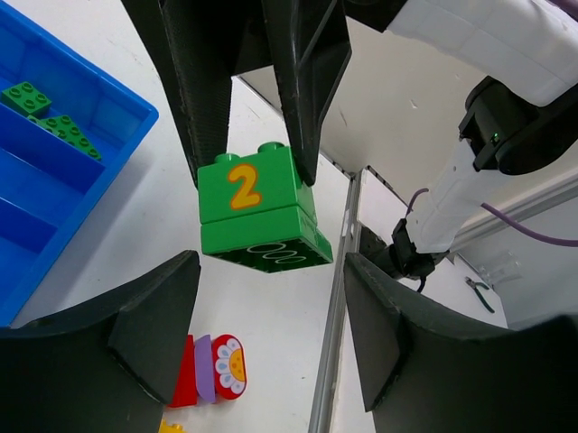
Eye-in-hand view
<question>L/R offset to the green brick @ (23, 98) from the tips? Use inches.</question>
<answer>Left 10.6 inches</answer>
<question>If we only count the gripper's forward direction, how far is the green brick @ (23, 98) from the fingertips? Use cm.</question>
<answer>24.8 centimetres</answer>
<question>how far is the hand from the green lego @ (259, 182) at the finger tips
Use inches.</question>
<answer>2.0 inches</answer>
